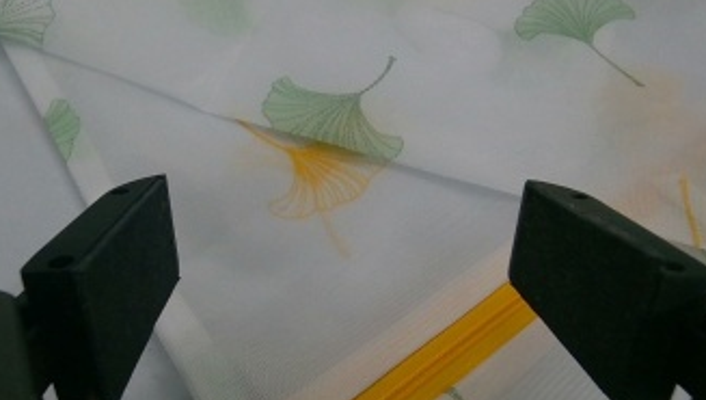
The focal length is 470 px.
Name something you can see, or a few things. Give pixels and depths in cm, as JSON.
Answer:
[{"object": "zipper", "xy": [406, 390], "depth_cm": 12.4}]

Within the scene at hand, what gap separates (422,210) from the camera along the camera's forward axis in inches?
6.24

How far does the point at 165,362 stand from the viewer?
0.122 m

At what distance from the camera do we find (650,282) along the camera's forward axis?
7.6cm

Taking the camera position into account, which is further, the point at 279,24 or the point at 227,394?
the point at 279,24

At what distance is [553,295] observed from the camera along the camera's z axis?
97 mm

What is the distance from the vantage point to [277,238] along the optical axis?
147 mm

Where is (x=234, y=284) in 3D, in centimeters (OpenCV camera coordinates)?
(-3.6, 2.5, 13.7)

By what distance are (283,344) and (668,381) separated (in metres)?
0.086

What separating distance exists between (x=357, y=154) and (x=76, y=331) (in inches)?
4.67

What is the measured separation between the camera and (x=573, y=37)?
21.8 cm

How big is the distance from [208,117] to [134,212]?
102 mm

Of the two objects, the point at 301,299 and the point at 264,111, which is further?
the point at 264,111

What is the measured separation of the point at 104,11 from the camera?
205 mm

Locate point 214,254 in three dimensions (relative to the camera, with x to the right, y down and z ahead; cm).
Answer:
(-4.3, 1.7, 14.2)

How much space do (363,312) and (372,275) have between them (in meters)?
0.012

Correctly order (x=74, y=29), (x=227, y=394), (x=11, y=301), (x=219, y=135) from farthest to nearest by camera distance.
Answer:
1. (x=74, y=29)
2. (x=219, y=135)
3. (x=227, y=394)
4. (x=11, y=301)

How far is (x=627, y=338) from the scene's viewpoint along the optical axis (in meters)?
0.080
